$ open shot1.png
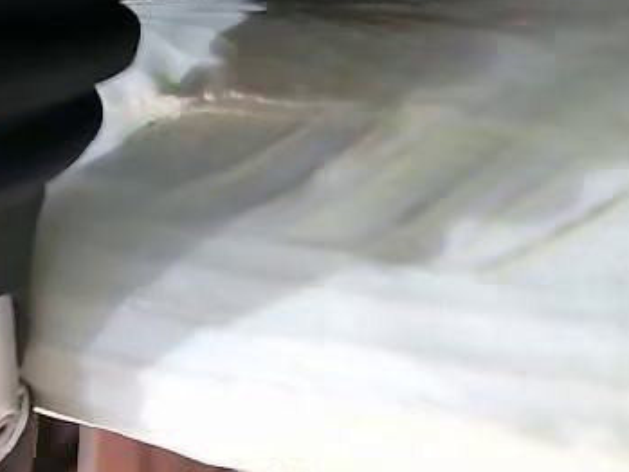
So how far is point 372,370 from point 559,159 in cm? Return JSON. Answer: {"answer_cm": 4.7}
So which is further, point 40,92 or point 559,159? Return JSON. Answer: {"answer": "point 559,159"}
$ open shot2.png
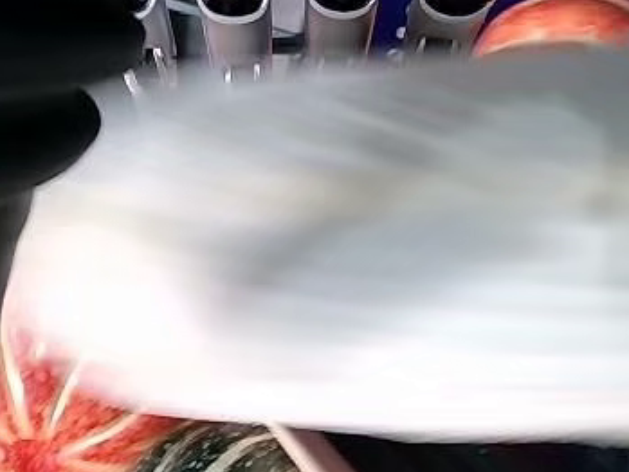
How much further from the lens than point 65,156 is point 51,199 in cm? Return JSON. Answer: {"answer_cm": 4.4}
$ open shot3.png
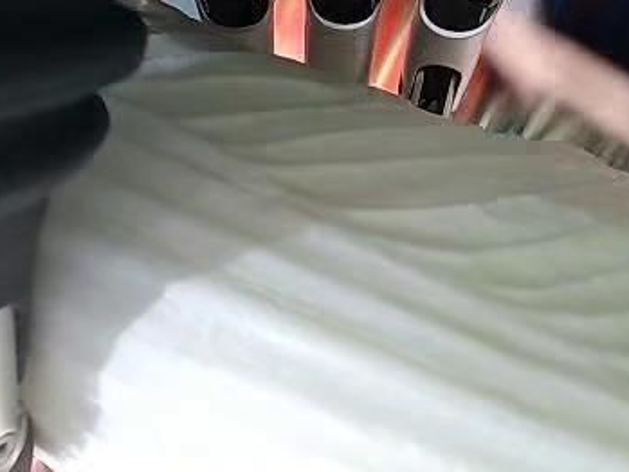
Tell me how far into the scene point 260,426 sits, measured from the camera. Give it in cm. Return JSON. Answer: {"answer_cm": 8.3}
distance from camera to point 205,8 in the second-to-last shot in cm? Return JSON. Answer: {"answer_cm": 12.3}
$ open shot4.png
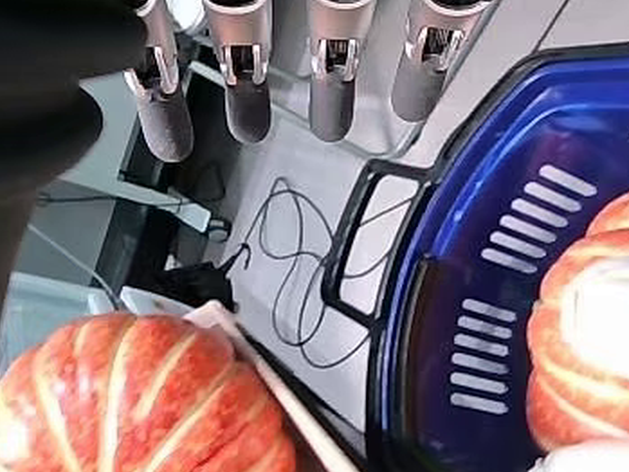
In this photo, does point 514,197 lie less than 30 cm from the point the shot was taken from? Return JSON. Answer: {"answer": false}
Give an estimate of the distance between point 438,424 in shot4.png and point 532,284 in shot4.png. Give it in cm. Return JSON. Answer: {"answer_cm": 14.5}
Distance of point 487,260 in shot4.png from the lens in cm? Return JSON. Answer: {"answer_cm": 47.2}
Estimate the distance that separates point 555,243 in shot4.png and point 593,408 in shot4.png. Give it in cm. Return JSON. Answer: {"answer_cm": 14.3}
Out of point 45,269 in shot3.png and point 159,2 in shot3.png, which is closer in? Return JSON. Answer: {"answer": "point 45,269 in shot3.png"}
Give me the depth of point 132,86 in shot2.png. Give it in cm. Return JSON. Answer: {"answer_cm": 10.2}
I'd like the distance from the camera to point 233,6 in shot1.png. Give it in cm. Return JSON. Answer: {"answer_cm": 9.9}
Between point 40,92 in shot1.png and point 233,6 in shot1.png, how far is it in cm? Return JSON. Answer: {"answer_cm": 4.7}
